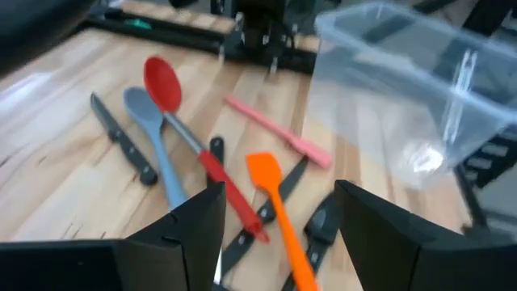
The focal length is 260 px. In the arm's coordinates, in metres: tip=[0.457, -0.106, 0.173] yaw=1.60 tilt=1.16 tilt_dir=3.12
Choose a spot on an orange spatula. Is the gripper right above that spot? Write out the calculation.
Orange spatula: pixel (278, 205)
Where the gripper would land: below the image
Gap right in the image ≈ 0.029 m
Gap up in the image ≈ 0.104 m
Image right, in the arm's axes = (cos(yaw), sin(yaw)) = (cos(1.60), sin(1.60)) = (-0.029, 1.000)
Image up, in the arm's axes = (-sin(yaw), cos(yaw)) = (-1.000, -0.029)
Move = gap right × image right + gap up × image up = 0.029 × (-0.029, 1.000) + 0.104 × (-1.000, -0.029) = (-0.105, 0.026) m
New position = tip + move = (0.457, -0.106) + (-0.105, 0.026) = (0.352, -0.080) m
Length of the move = √((-0.105)² + 0.026²) = 0.108 m
Lined up (within 0.02 m)? 0.108 ≥ 0.02, so no
